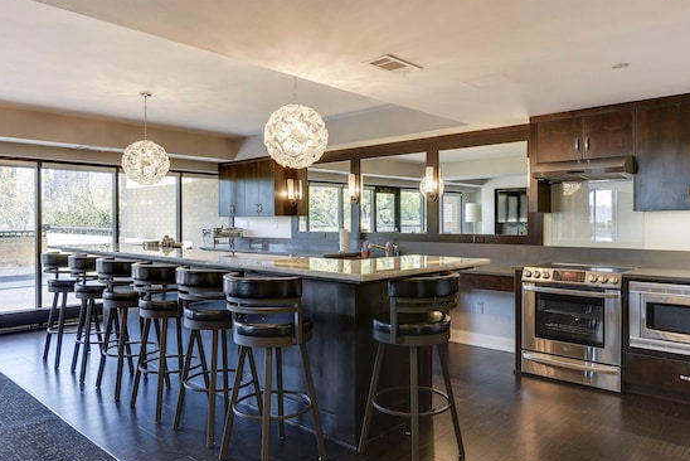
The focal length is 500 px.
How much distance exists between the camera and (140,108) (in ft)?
18.1

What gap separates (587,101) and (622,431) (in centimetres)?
245

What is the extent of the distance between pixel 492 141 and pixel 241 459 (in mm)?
3860

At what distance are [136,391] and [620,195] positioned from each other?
432 centimetres

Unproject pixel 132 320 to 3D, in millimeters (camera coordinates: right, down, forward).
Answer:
(-2053, 870, 4853)

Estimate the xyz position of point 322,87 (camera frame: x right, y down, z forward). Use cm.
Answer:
(-21, -134, 469)

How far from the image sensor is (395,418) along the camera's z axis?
3193 mm

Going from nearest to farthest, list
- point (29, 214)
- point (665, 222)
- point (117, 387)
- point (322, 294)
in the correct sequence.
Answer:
point (322, 294) → point (117, 387) → point (665, 222) → point (29, 214)

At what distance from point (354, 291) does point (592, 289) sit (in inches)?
85.1

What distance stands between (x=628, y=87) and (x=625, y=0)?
1673 millimetres

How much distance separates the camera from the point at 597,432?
3.17 meters

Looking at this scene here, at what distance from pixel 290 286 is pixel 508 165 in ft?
11.1

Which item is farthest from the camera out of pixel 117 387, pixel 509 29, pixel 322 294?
pixel 117 387

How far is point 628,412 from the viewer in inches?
138

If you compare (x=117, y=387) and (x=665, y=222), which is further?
(x=665, y=222)

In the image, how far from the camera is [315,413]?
2.73 metres

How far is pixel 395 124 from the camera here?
17.9ft

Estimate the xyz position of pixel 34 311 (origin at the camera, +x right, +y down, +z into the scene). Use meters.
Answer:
(-3.86, 1.01, 6.22)

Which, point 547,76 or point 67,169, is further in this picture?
point 67,169

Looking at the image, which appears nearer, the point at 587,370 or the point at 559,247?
the point at 587,370

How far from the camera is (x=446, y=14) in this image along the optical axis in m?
2.33

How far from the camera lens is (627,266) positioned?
4355mm

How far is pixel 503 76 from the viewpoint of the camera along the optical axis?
3.30 meters
